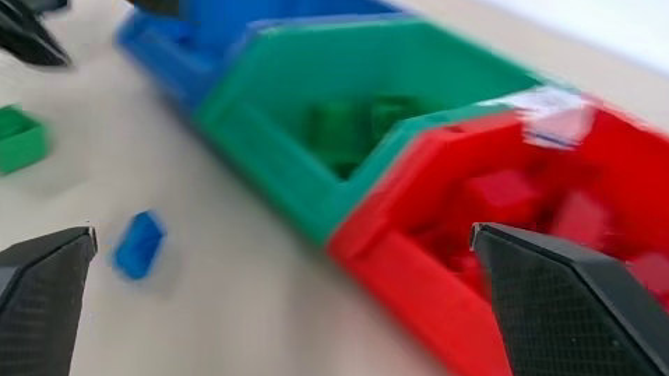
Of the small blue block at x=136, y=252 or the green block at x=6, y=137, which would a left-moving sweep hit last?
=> the green block
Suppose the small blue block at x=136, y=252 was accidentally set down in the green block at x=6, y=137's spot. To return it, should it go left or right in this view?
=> right
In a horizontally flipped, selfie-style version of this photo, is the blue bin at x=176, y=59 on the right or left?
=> right
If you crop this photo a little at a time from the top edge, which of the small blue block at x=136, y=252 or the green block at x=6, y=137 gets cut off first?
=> the green block
